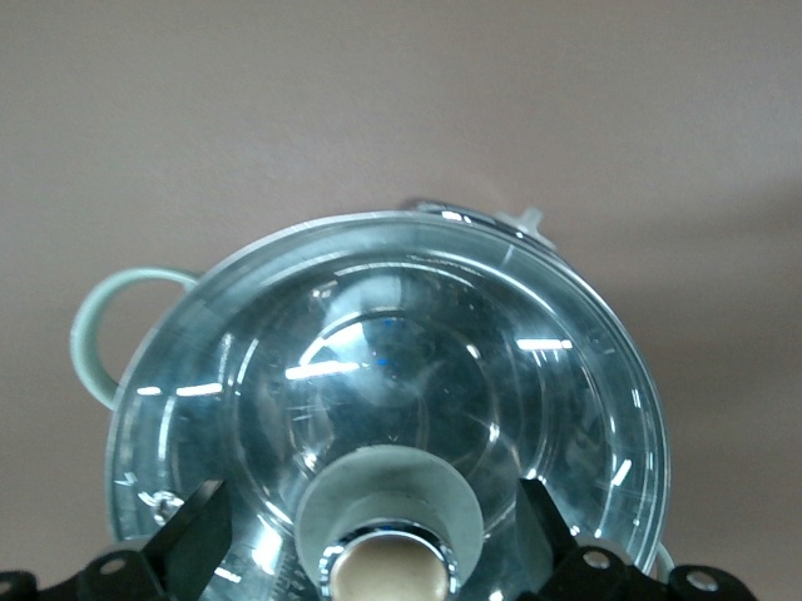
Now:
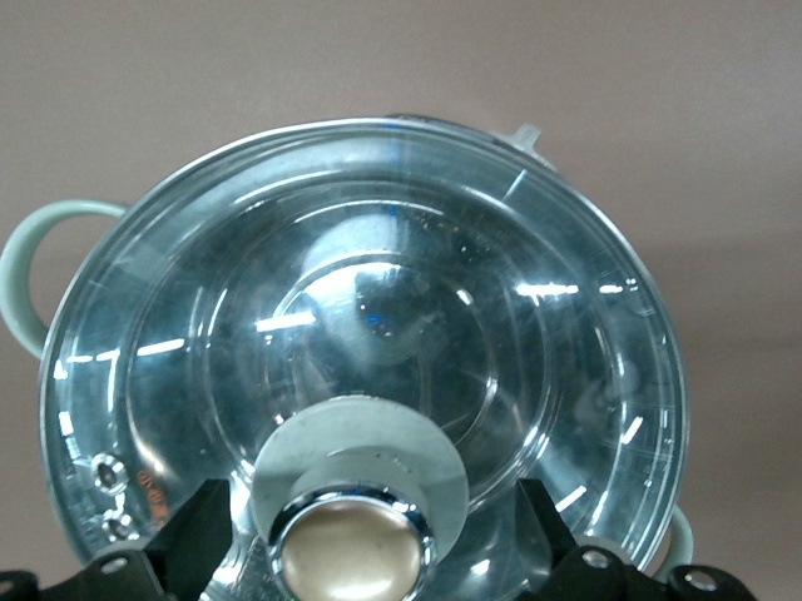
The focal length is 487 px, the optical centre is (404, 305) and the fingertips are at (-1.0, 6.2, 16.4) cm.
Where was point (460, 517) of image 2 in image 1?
[476, 550]
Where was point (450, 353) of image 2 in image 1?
[454, 398]
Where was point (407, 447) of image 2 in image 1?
[432, 488]
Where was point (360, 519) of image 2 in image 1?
[397, 551]
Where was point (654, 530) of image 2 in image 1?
[642, 563]
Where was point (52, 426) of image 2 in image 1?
[117, 466]
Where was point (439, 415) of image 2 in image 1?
[445, 454]
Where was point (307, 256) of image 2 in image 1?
[328, 312]
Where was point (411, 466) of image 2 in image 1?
[435, 505]
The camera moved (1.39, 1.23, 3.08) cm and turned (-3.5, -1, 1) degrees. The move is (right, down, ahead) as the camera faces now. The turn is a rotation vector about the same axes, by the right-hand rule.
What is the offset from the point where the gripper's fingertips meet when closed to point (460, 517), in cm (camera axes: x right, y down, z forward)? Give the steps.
Same point in image 1: (476, 550)
Lens distortion: small
Without the rotation = (476, 550) rotated by (3.5, 1, -1) degrees = (486, 513)
Disparity in x = 486 − 460 = 26 px
Pixels from centre = 486 − 404 = 82 px
Depth = (focal length × move right − pixels from centre × move ahead) / disparity = (487 × 1.39 − 82 × 3.08) / 26 = (676.93 − 252.56) / 26 = 424.37 / 26 = 16.3 cm
Right of the camera = (x − centre x) × depth / focal length = (460 − 404) × 16.3 / 487 = 1.9 cm
Down from the camera = (y − centre y) × depth / focal length = (517 − 305) × 16.3 / 487 = 7.1 cm
From the fingertips = (right, down, depth) − fingertips = (1.9, 7.1, 16.3) − (-1.0, 6.2, 16.4) = (2.9, 0.9, -0.1) cm
If I closed now, would that point be between the fingertips? maybe
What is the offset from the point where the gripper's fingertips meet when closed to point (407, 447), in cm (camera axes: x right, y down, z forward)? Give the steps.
Same point in image 1: (432, 488)
Lens distortion: small
Without the rotation = (432, 488) rotated by (3.5, 1, -1) degrees = (443, 454)
Disparity in x = 443 − 407 = 36 px
Pixels from centre = 443 − 404 = 39 px
Depth = (focal length × move right − pixels from centre × move ahead) / disparity = (487 × 1.39 − 39 × 3.08) / 36 = (676.93 − 120.12) / 36 = 556.81 / 36 = 15.5 cm
Right of the camera = (x − centre x) × depth / focal length = (407 − 404) × 15.5 / 487 = 0.1 cm
Down from the camera = (y − centre y) × depth / focal length = (447 − 305) × 15.5 / 487 = 4.5 cm
From the fingertips = (right, down, depth) − fingertips = (0.1, 4.5, 15.5) − (-1.0, 6.2, 16.4) = (1.1, -1.7, -0.9) cm
If I closed now, would that point be between the fingertips? maybe
